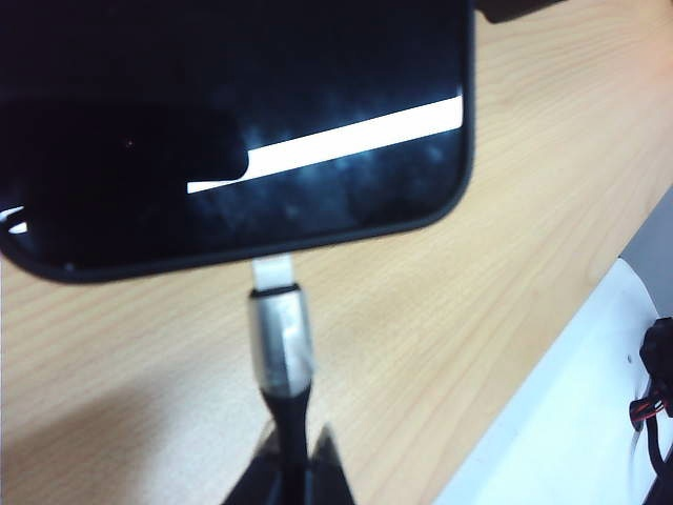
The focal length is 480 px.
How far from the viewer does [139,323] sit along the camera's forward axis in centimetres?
13.6

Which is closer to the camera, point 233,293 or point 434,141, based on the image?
point 434,141

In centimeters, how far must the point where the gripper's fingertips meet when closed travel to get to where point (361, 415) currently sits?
8.7

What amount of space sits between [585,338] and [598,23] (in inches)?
12.43

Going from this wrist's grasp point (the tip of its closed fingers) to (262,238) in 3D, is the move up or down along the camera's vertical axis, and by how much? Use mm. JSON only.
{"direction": "up", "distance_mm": 40}

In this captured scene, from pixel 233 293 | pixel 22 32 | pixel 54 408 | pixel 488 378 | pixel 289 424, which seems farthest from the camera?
pixel 488 378

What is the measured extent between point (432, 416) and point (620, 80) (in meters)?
0.404

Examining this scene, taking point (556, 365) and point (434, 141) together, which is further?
point (556, 365)

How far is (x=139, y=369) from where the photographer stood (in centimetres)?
13.4

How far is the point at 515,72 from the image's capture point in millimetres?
318

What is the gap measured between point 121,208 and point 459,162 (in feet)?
0.183

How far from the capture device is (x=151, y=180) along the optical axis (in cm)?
6.9

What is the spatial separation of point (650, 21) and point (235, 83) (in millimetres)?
674

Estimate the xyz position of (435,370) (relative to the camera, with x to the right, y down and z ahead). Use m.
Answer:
(0.039, 0.051, 0.208)

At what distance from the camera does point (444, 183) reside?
85 mm

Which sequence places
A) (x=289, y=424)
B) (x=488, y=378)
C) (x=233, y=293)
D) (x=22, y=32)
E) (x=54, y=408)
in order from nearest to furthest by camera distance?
(x=22, y=32) → (x=289, y=424) → (x=54, y=408) → (x=233, y=293) → (x=488, y=378)

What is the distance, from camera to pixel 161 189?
6.9 centimetres

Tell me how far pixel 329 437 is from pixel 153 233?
11.9 centimetres

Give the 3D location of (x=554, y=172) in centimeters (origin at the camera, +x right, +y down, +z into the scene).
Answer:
(14.0, -5.5, 32.1)

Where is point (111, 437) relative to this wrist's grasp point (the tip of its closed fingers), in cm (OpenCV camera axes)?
(-5.2, 1.0, 3.1)

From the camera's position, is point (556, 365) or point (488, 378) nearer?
point (488, 378)

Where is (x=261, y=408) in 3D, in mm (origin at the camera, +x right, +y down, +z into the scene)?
(-27, 50, 154)

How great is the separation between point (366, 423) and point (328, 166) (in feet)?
0.420

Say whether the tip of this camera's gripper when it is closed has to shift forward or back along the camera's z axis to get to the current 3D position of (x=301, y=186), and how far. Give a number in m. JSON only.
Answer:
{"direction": "back", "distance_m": 0.019}

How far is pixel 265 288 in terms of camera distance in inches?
3.22

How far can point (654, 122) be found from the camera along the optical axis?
483 mm

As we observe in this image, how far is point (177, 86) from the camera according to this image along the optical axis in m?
0.066
